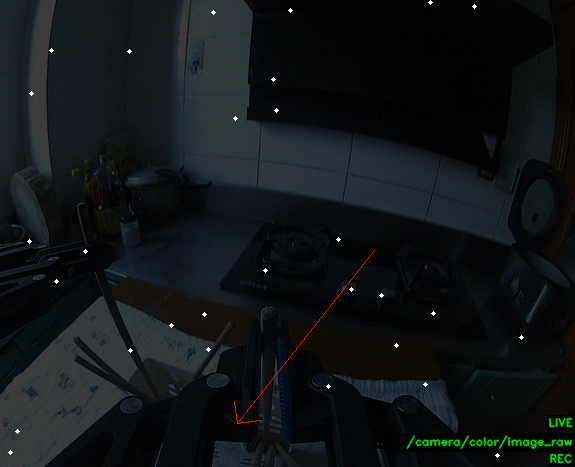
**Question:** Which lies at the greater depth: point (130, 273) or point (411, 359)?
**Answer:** Point (130, 273) is more distant.

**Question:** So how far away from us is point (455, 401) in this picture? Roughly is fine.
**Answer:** Estimated at 55 centimeters.

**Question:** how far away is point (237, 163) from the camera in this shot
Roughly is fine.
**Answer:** It's 103 centimeters away.

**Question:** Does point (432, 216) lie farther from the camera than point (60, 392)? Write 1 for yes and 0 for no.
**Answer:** 1

